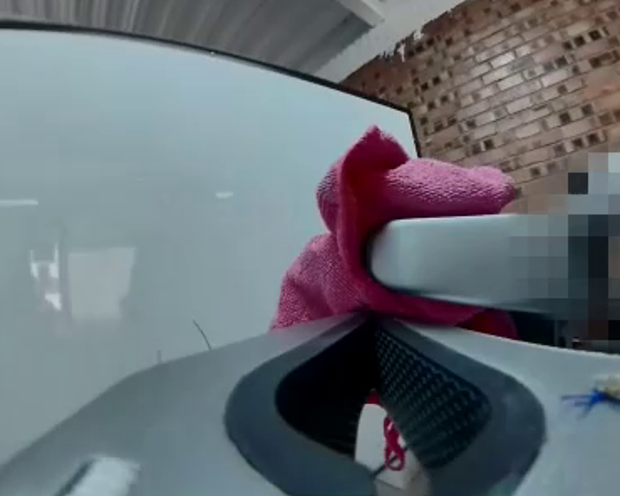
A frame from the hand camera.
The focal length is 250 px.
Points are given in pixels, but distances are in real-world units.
Straight-line distance, the spot at pixel x=250, y=46 to the spot at pixel x=416, y=106? Tell me briefly.
=> About 1383 mm.
need distance the spot at pixel x=431, y=151 to the spot at pixel x=575, y=139
Tell me briefly.
=> roughly 641 mm
How far does the spot at pixel x=506, y=9 lie from the point of view of this shot? Tell me briefly.
=> Roughly 562 mm.
